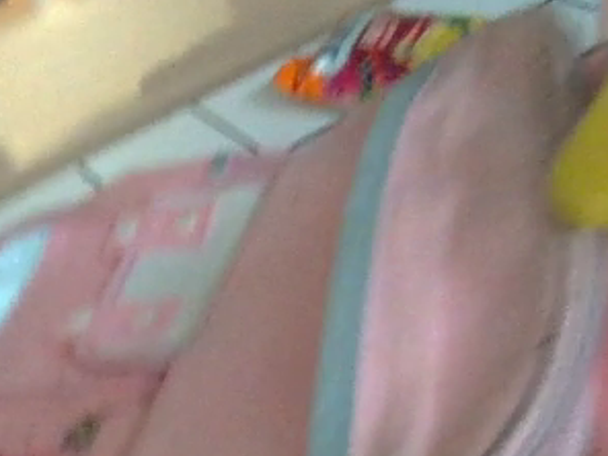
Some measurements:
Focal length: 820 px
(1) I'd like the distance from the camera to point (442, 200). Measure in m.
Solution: 0.204 m
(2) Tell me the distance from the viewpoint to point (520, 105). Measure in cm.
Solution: 21.7 cm
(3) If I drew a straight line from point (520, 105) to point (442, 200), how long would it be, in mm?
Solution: 36 mm
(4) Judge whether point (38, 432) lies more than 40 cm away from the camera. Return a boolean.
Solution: false
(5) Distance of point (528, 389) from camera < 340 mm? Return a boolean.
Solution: true
